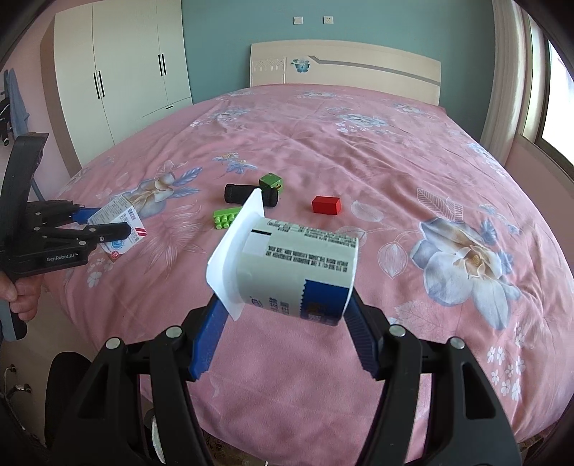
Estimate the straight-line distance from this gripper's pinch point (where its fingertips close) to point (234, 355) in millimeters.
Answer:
104

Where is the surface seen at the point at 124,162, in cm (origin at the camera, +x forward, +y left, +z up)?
(57.7, 54.7, 24.8)

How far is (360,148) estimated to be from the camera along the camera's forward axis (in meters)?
0.517

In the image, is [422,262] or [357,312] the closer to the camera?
[357,312]

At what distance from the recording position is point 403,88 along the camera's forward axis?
1393 millimetres

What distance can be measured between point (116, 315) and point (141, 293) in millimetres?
52

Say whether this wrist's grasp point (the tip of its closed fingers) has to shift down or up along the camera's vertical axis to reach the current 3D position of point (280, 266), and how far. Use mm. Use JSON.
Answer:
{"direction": "up", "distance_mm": 23}

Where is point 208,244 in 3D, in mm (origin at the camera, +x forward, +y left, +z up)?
(287, 103, -13)

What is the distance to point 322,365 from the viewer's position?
0.563ft

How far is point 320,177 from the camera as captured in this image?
16.17 inches

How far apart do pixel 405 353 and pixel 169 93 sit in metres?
2.738

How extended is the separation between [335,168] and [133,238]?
38.4cm

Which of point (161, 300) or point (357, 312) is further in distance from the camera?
point (161, 300)

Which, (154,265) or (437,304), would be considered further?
(154,265)

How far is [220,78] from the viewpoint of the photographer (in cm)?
193.1

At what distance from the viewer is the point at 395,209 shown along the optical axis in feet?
1.088

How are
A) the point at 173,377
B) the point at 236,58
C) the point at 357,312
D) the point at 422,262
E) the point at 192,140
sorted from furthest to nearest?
1. the point at 236,58
2. the point at 192,140
3. the point at 422,262
4. the point at 357,312
5. the point at 173,377

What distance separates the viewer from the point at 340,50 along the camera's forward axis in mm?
1364

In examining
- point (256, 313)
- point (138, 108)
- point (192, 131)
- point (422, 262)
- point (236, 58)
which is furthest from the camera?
point (236, 58)

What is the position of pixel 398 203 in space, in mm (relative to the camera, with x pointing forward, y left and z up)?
(350, -201, 56)

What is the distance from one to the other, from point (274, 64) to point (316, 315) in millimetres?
2245

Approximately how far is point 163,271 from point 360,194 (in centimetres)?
33.5

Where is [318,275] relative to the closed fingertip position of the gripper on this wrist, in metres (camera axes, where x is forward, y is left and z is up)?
(-0.038, -0.013, 0.019)

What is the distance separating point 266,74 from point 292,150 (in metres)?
1.807

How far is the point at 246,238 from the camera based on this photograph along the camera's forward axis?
106 millimetres

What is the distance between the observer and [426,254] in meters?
0.252

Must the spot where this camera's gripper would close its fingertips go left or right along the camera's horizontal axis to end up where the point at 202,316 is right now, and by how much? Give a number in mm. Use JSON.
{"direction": "left", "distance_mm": 35}
